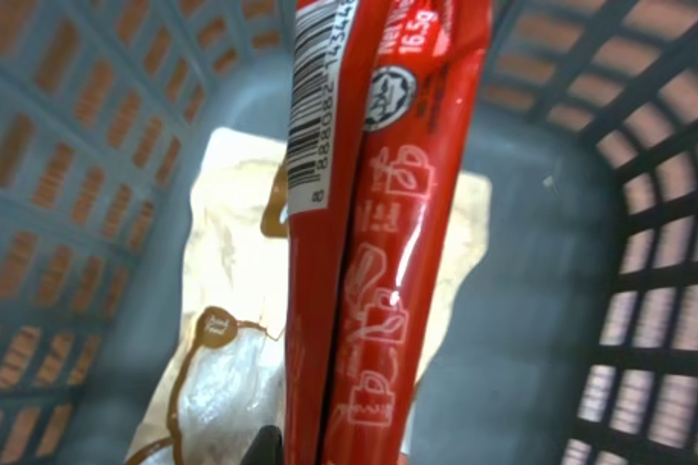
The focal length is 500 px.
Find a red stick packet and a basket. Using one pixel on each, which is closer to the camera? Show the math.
Red stick packet: at (438, 29), depth ≈ 5.9 cm
Basket: at (22, 113), depth ≈ 16.3 cm
Compare the depths: 5.9 < 16.3
Closer: red stick packet
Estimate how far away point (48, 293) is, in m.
0.207
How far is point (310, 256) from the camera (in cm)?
6.6
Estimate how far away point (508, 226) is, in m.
0.269
